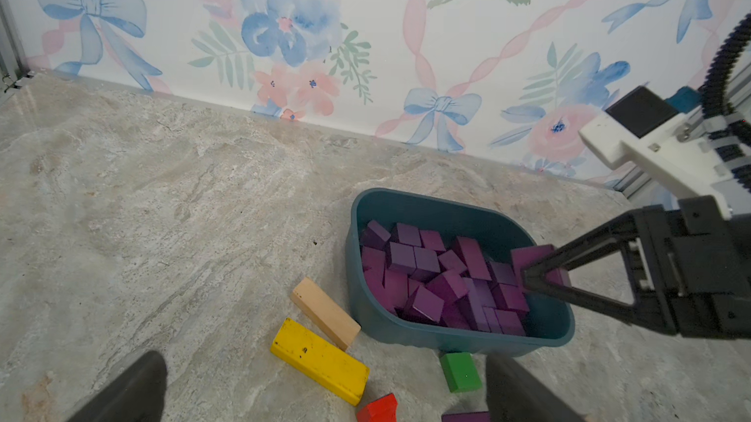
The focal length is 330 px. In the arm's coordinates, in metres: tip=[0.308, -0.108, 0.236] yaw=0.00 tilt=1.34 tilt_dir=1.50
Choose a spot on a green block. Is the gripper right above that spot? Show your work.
Green block: pixel (463, 379)
Spot straight below the gripper: below the picture
Error right in the picture ~ 0.195 m
Error up in the picture ~ 0.080 m
Picture right, in the arm's axes = (cos(yaw), sin(yaw)) = (cos(0.00), sin(0.00)) = (1.000, 0.000)
Picture up, in the arm's axes = (-sin(yaw), cos(yaw)) = (0.000, 1.000)
Move = error right * picture right + error up * picture up = 0.195 * (1.000, 0.000) + 0.080 * (0.000, 1.000) = (0.195, 0.080) m
New position = tip + move = (0.308, -0.108) + (0.195, 0.080) = (0.503, -0.028) m
Length of the move = sqrt(0.195**2 + 0.080**2) = 0.211 m
Lined up (within 0.02 m)? 0.211 >= 0.02, so no
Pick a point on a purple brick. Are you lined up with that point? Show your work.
Purple brick: pixel (400, 257)
Spot straight below the gripper: below the picture
Error right in the picture ~ 0.141 m
Error up in the picture ~ 0.191 m
Picture right, in the arm's axes = (cos(yaw), sin(yaw)) = (cos(0.00), sin(0.00)) = (1.000, 0.000)
Picture up, in the arm's axes = (-sin(yaw), cos(yaw)) = (0.000, 1.000)
Move = error right * picture right + error up * picture up = 0.141 * (1.000, 0.000) + 0.191 * (0.000, 1.000) = (0.141, 0.191) m
New position = tip + move = (0.308, -0.108) + (0.141, 0.191) = (0.449, 0.083) m
Length of the move = sqrt(0.141**2 + 0.191**2) = 0.237 m
Lined up (within 0.02 m)? 0.237 >= 0.02, so no
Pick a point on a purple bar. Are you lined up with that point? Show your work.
Purple bar: pixel (433, 242)
Spot straight below the gripper: below the picture
Error right in the picture ~ 0.191 m
Error up in the picture ~ 0.221 m
Picture right, in the arm's axes = (cos(yaw), sin(yaw)) = (cos(0.00), sin(0.00)) = (1.000, 0.000)
Picture up, in the arm's axes = (-sin(yaw), cos(yaw)) = (0.000, 1.000)
Move = error right * picture right + error up * picture up = 0.191 * (1.000, 0.000) + 0.221 * (0.000, 1.000) = (0.191, 0.221) m
New position = tip + move = (0.308, -0.108) + (0.191, 0.221) = (0.499, 0.113) m
Length of the move = sqrt(0.191**2 + 0.221**2) = 0.292 m
Lined up (within 0.02 m)? 0.292 >= 0.02, so no
